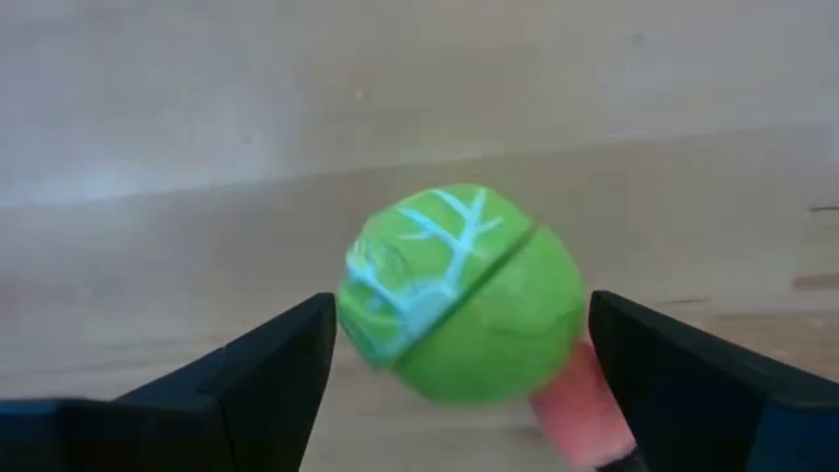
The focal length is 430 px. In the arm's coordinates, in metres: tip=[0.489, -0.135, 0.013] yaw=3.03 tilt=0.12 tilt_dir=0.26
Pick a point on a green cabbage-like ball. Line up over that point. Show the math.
Green cabbage-like ball: at (462, 290)
Spot straight below the gripper: (467, 309)
Offset right in the picture ≈ -0.002 m
Offset up in the picture ≈ 0.015 m
Picture right, in the arm's axes = (cos(yaw), sin(yaw)) = (cos(3.03), sin(3.03)) = (-0.994, 0.111)
Picture up, in the arm's axes = (-sin(yaw), cos(yaw)) = (-0.111, -0.994)
Move = offset right × picture right + offset up × picture up = -0.002 × (-0.994, 0.111) + 0.015 × (-0.111, -0.994) = (0.000, -0.015) m
Target = tip + move = (0.489, -0.135) + (0.000, -0.015) = (0.489, -0.150) m
Distance to move = √(0.000² + (-0.015)²) = 0.015 m
Lined up before the move (within 0.02 m)? 0.015 < 0.02, so yes
